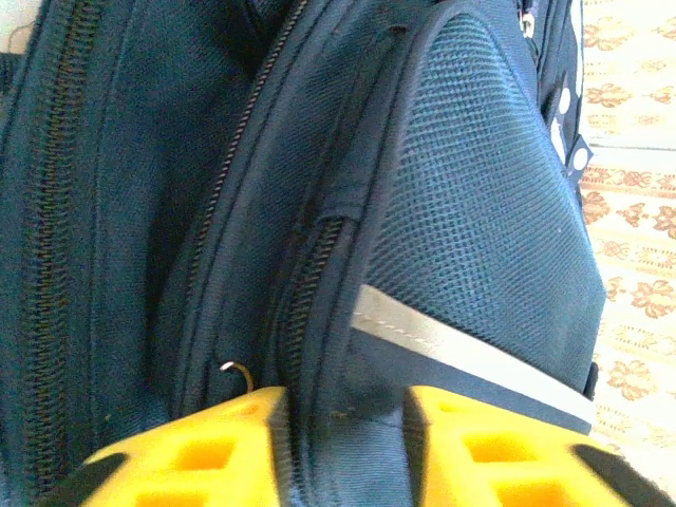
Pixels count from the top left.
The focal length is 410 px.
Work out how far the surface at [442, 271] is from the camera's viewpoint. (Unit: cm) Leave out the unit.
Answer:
10.2
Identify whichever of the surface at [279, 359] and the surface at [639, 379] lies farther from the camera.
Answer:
surface at [639, 379]
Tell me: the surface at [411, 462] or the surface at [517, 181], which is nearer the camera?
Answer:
surface at [411, 462]
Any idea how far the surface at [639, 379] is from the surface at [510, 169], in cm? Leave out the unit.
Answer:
71.9
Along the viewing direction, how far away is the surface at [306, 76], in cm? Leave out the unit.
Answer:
9.1
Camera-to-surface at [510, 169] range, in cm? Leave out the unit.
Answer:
12.2
